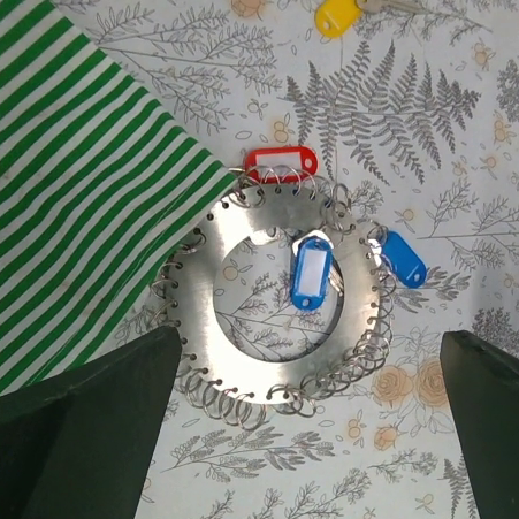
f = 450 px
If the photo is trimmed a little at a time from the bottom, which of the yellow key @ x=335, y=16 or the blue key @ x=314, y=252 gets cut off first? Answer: the blue key
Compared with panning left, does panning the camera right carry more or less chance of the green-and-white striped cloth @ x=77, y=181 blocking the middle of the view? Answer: less
